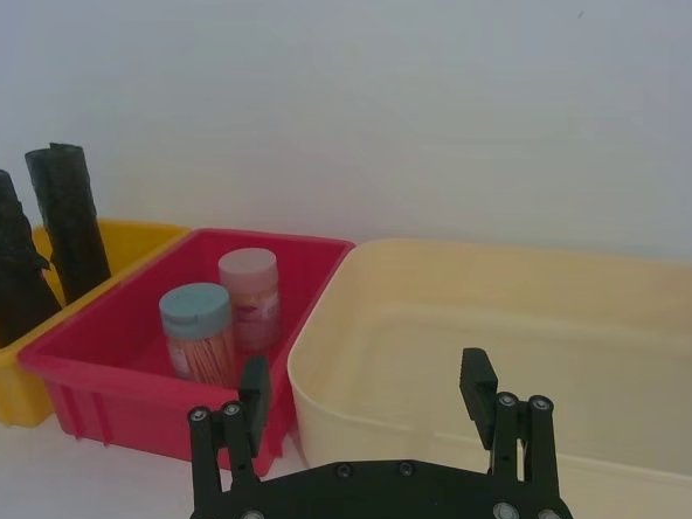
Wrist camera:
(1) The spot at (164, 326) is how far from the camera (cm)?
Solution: I'd estimate 32.6 cm.
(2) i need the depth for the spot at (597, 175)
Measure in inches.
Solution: Maybe 17.5 in.
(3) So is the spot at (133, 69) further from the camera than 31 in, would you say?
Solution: No.
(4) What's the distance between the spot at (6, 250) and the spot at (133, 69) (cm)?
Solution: About 25.6 cm, straight-line.
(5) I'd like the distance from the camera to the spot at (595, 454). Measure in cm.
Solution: I'd say 31.3 cm.
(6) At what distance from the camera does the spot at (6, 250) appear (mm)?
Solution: About 356 mm from the camera.
